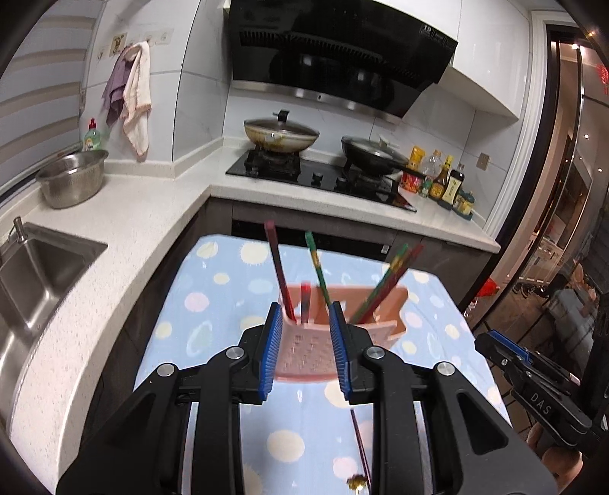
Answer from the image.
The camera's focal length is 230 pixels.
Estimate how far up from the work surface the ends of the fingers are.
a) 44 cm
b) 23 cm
b) 23 cm
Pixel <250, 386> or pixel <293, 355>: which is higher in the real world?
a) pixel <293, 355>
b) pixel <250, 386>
b) pixel <250, 386>
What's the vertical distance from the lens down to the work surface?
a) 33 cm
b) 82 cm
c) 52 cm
a) 33 cm
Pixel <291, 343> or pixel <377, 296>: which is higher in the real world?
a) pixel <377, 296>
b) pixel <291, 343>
a) pixel <377, 296>
